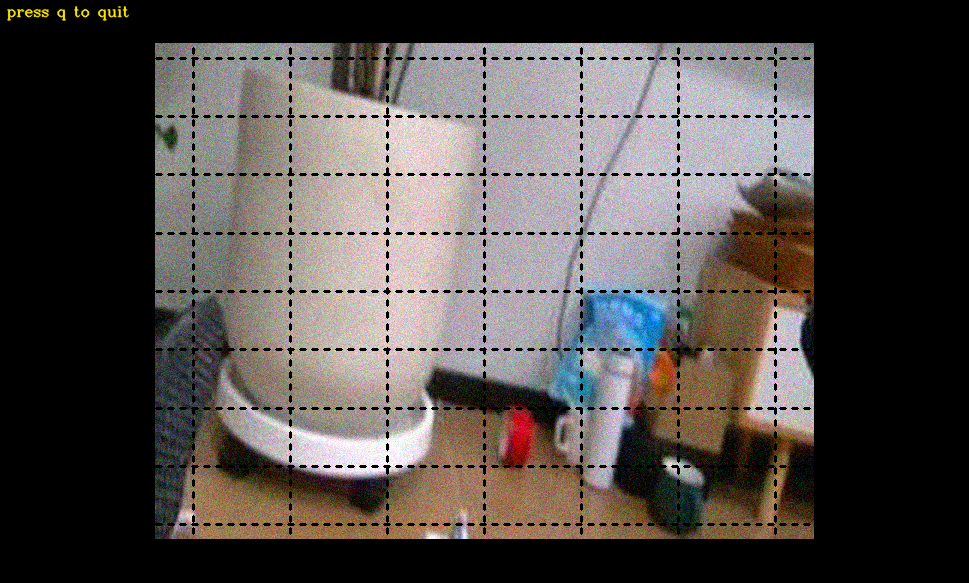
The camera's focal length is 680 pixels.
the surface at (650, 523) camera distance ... 1.3 m
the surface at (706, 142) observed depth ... 1.6 m
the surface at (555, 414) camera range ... 1.6 m
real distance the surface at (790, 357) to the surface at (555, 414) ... 0.5 m
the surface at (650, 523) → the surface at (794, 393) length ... 0.4 m
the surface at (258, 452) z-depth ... 1.1 m
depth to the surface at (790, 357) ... 1.4 m
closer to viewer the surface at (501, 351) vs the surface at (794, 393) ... the surface at (794, 393)
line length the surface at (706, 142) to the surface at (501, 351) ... 0.6 m
